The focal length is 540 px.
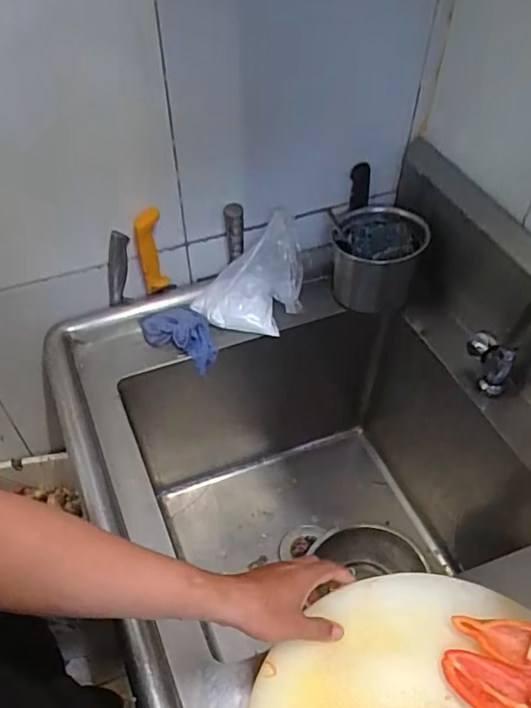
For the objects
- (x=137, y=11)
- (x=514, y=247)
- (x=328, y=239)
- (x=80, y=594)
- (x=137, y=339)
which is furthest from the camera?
(x=328, y=239)

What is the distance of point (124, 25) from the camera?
776 mm

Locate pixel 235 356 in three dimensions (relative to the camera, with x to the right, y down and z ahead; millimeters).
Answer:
(-53, 17, 947)

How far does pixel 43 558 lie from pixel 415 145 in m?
0.903

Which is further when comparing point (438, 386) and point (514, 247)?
point (438, 386)

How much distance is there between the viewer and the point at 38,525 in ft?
1.317

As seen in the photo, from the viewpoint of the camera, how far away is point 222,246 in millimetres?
970

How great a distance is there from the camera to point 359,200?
1040 millimetres

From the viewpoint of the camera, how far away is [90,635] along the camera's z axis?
3.430 feet

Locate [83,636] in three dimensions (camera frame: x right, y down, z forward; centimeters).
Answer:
(-39.7, 60.7, 104.7)

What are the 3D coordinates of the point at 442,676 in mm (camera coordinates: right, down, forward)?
(179, 319, 481)

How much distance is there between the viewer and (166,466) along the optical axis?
41.37 inches

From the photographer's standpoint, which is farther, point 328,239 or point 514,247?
point 328,239

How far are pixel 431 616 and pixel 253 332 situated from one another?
1.807 ft

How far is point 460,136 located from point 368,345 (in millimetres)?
486

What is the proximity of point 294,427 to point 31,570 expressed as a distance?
72.4 centimetres

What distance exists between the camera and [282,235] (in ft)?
3.122

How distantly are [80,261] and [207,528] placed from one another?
53.3 cm

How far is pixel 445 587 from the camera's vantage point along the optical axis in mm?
531

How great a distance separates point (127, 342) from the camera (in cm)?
93.4

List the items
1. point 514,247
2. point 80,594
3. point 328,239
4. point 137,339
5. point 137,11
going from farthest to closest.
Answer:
point 328,239 > point 137,339 > point 514,247 > point 137,11 > point 80,594

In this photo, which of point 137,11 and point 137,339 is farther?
point 137,339

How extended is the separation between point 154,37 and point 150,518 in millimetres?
597
